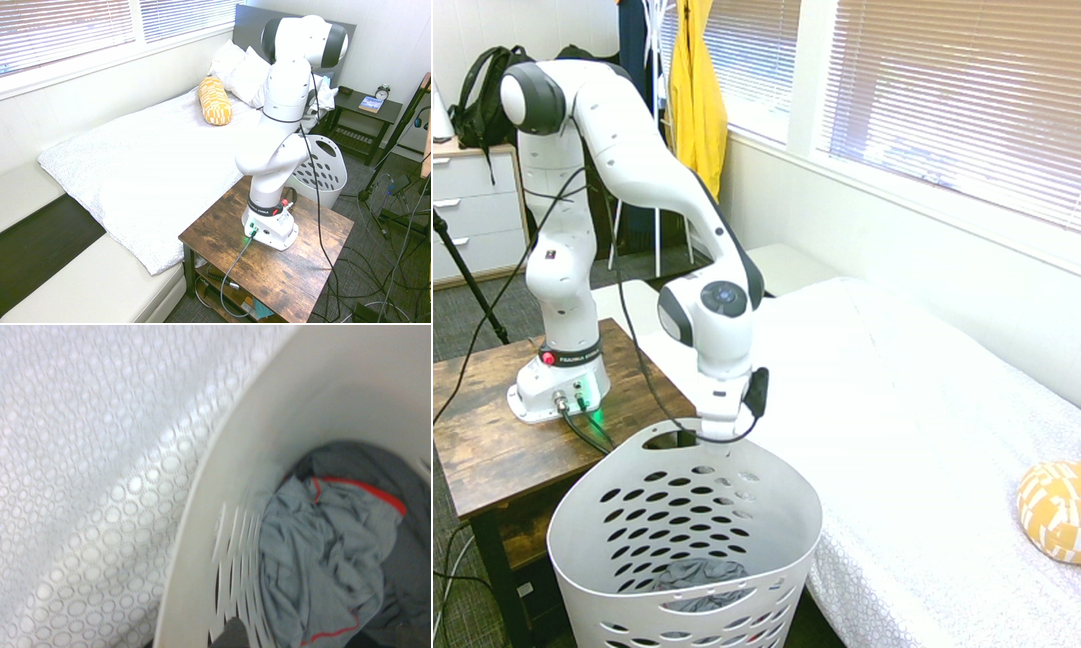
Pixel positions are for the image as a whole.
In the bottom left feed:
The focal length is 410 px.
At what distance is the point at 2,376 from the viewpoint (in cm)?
45.9

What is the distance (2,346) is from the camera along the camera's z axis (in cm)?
46.1

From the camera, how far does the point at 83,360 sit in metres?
0.444

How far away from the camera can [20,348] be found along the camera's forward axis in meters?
0.460

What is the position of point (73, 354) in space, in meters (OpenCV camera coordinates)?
(-0.156, -0.140, 0.448)

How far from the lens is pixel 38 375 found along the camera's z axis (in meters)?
0.454

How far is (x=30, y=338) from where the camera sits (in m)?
0.457

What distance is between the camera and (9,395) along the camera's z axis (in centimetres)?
45.7

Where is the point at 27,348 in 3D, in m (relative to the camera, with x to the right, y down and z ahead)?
(-0.209, -0.150, 0.458)

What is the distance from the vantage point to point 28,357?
458 millimetres
